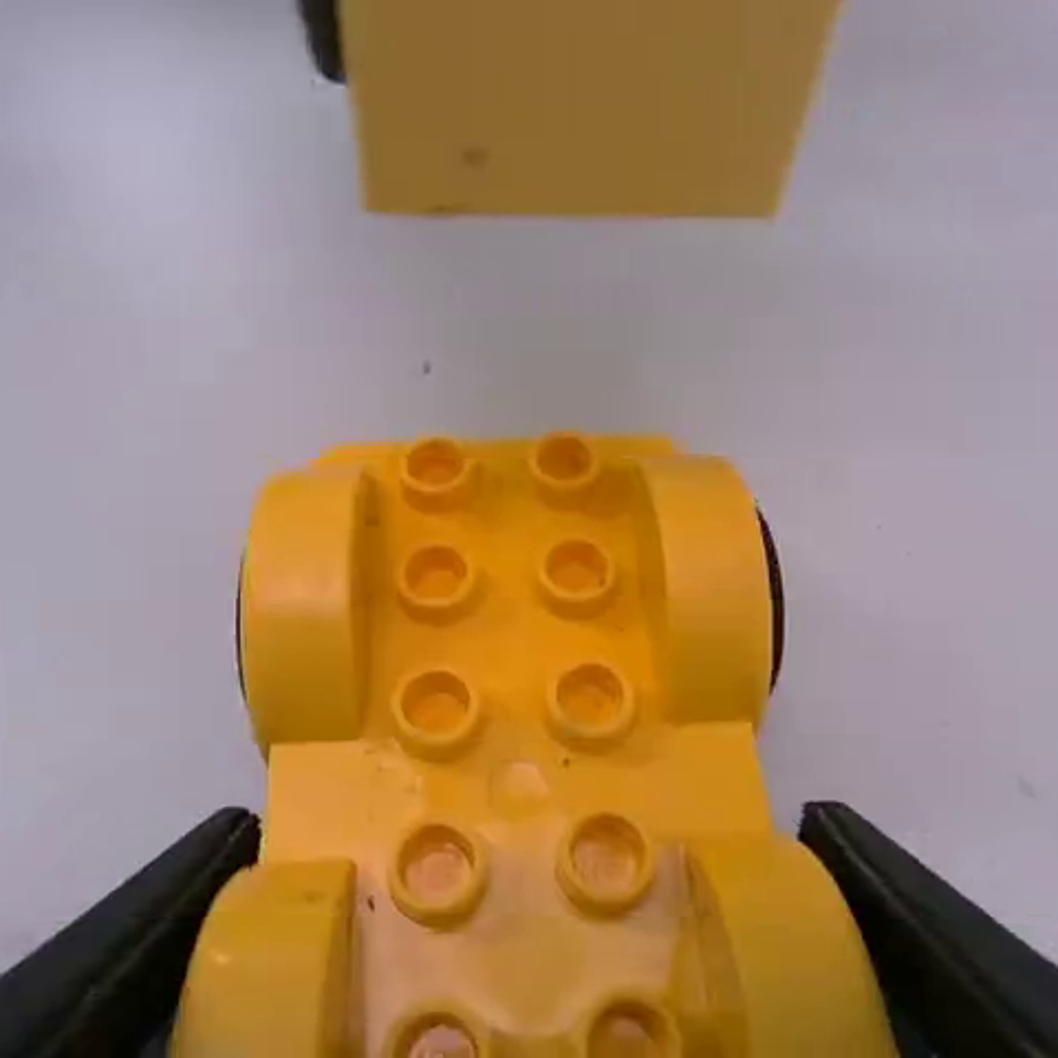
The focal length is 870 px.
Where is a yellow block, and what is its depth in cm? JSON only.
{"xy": [587, 113], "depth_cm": 6.1}
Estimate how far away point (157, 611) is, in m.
0.125
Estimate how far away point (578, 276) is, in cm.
16.9
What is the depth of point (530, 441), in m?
0.108
